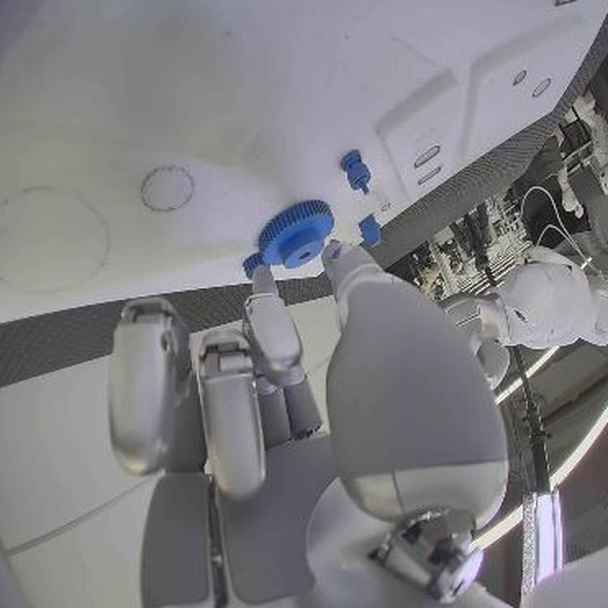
What's the distance to pixel (323, 153) from the camera position? Report lengths in meters. Format: JSON
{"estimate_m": 0.114}

Give the depth of pixel (328, 120) relative to the camera. Report lengths in meters. Format: JSON
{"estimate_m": 0.094}

Tell me the distance from the viewpoint to pixel (436, 82). Report lengths in meters. Format: JSON
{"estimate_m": 0.083}

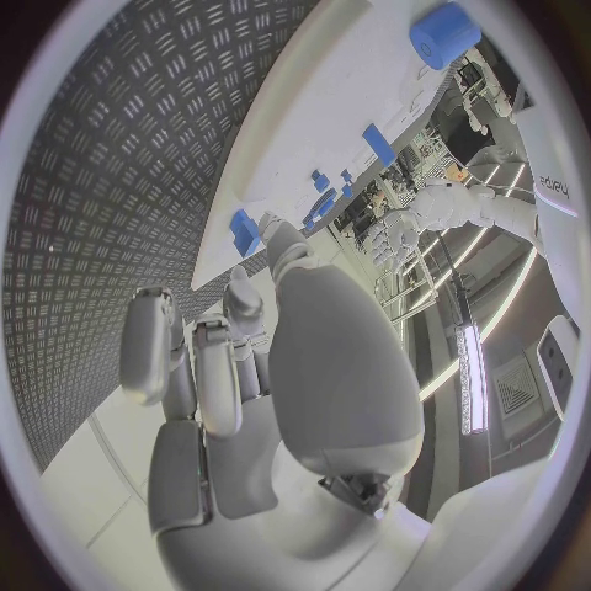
What's the distance to pixel (221, 206) from the camera position? Report lengths in meters. Format: JSON
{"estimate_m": 0.099}

Give the depth of pixel (435, 350) relative to the camera. Report lengths in meters. Format: JSON
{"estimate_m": 1.960}

Tell me the distance from the viewpoint to pixel (209, 254). Report lengths in meters. Format: JSON
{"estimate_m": 0.139}

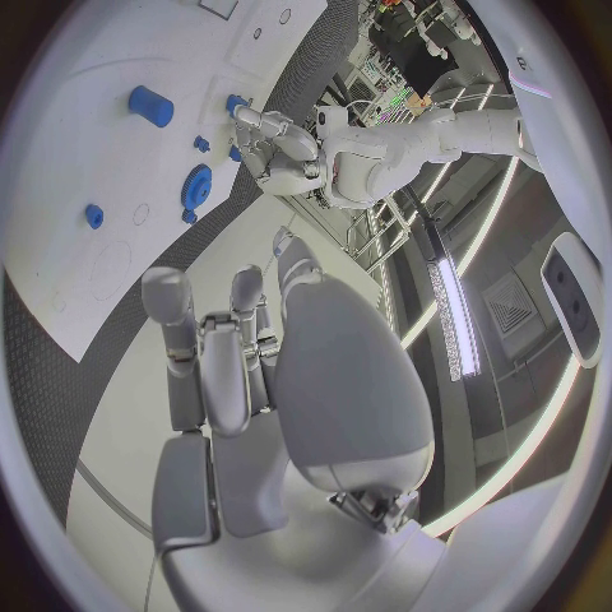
What's the distance to pixel (434, 372) from the camera position? Report lengths in meters. Format: JSON
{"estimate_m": 1.953}

Give the depth of pixel (430, 315) relative to the camera. Report lengths in meters. Format: JSON
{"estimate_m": 1.425}

Tell me the distance from the viewpoint to pixel (436, 397). Report lengths in meters. Format: JSON
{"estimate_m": 1.834}

